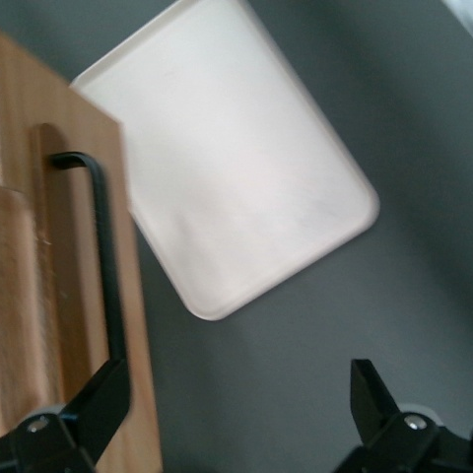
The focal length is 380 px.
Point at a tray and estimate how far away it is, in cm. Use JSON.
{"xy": [230, 163], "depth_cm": 50.0}
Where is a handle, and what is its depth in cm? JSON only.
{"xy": [104, 260], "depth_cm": 21.5}
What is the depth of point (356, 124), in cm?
47.6
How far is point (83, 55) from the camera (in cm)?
53.6
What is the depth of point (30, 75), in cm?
21.3
